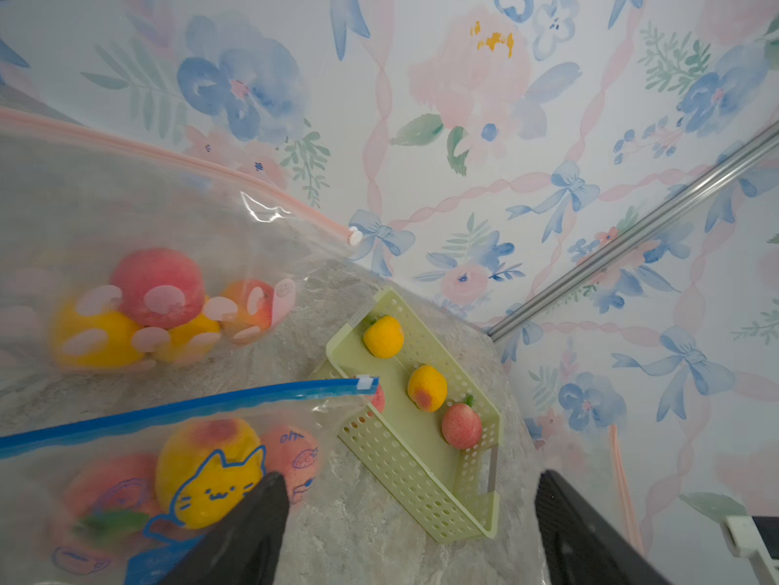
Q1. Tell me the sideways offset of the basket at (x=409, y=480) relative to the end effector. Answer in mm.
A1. left 6 mm

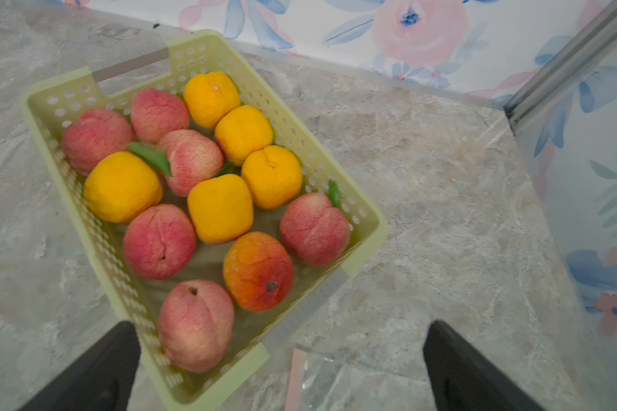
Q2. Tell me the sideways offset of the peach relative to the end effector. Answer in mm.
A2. left 69 mm

